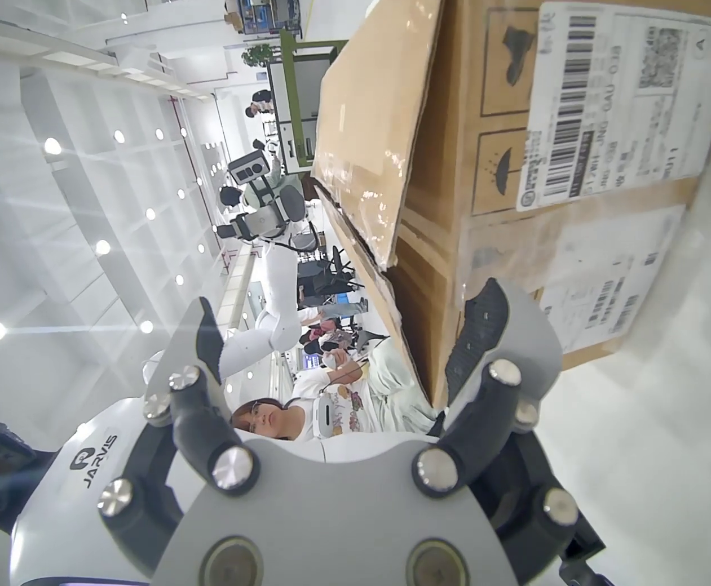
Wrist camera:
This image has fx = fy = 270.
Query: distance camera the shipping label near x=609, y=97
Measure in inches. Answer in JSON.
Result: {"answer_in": 4.2}
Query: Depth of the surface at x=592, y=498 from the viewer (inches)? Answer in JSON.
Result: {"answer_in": 10.2}
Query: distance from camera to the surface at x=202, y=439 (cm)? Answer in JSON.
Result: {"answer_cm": 6.3}
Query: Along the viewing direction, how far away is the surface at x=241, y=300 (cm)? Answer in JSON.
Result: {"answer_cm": 640.4}
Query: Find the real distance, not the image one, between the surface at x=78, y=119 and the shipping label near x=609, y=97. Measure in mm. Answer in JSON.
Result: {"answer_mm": 6398}
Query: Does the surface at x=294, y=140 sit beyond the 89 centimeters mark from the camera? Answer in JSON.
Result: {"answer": true}
